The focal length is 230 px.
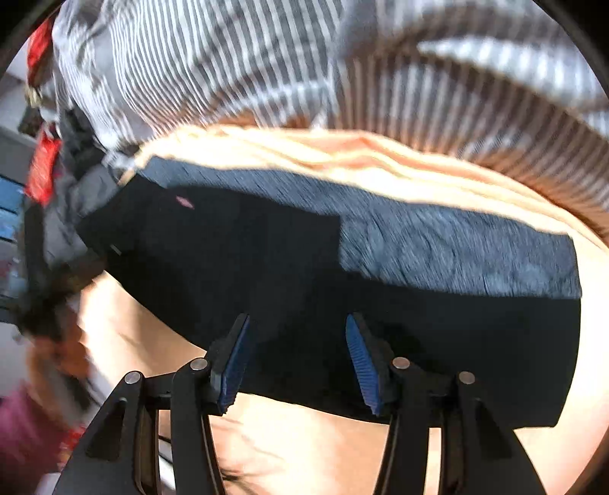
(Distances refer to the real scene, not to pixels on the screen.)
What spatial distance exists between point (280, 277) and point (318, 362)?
7.1cm

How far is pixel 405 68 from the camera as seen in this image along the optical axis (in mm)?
117

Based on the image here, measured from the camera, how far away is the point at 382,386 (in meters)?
0.067

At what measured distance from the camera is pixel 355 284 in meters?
0.168

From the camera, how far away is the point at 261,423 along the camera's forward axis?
179 mm

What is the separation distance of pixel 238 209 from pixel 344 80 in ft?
0.482

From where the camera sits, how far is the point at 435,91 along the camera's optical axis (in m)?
0.120

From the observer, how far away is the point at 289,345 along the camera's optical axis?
0.169 metres

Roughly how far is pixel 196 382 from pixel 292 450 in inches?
6.49

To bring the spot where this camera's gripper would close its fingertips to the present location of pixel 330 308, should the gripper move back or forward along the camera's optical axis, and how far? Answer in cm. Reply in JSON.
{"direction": "forward", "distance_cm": 3.8}

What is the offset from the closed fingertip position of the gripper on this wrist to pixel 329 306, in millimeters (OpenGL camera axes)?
(18, 2, -39)

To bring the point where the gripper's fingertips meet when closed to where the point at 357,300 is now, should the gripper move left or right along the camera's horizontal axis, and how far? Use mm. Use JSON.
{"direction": "right", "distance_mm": 39}

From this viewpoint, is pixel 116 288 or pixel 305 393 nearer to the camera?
pixel 305 393

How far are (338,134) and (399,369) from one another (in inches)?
7.76

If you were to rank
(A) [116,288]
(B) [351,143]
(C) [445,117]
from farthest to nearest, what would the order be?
(A) [116,288] → (B) [351,143] → (C) [445,117]

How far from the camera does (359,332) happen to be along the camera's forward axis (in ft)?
0.320

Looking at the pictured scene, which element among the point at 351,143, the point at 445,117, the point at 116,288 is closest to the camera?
the point at 445,117

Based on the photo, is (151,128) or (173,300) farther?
(151,128)

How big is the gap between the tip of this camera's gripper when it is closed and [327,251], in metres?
0.069

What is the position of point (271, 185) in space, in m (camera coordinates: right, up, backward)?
(-0.028, 0.066, -0.204)

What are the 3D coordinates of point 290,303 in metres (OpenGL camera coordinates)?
(-0.009, -0.034, -0.177)

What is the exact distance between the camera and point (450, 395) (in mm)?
60

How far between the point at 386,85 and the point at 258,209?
0.154 metres

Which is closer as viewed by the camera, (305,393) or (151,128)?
(305,393)

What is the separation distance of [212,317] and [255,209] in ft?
0.337

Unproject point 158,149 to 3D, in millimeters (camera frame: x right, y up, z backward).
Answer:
(-237, 180, -308)

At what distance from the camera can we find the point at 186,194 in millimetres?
230
